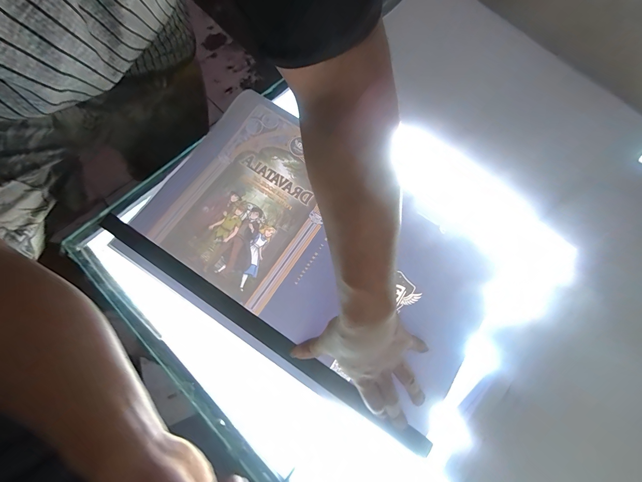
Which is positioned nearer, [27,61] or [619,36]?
[27,61]

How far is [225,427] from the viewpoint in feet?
1.163

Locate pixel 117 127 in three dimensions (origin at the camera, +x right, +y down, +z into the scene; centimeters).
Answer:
(-33.8, -18.8, 48.9)

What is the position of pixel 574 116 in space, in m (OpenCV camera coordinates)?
(0.464, -0.228, 0.539)

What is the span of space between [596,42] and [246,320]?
2.588 feet

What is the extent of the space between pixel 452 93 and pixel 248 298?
65.3cm

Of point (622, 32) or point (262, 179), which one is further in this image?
point (622, 32)

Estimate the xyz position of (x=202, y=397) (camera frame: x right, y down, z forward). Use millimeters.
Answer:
(-146, 192, 363)

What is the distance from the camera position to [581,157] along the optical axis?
1.839 feet

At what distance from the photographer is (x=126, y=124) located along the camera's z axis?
1.625ft

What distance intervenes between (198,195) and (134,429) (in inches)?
11.64

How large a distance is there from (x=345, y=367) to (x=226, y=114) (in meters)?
0.411

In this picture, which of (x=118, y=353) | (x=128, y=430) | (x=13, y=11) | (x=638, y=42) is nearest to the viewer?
(x=13, y=11)

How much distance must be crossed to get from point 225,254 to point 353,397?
249 mm

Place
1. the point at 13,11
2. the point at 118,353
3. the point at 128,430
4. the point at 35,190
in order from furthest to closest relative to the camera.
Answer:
the point at 35,190
the point at 118,353
the point at 128,430
the point at 13,11

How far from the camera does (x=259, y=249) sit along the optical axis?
0.412 m

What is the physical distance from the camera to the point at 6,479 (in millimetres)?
809

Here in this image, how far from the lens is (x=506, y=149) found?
2.201 ft

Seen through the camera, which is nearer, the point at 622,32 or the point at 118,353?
the point at 118,353

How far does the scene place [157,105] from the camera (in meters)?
0.506

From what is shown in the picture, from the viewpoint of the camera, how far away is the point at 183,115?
21.83 inches

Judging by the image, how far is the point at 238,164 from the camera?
0.445 m

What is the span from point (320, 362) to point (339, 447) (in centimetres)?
15.2
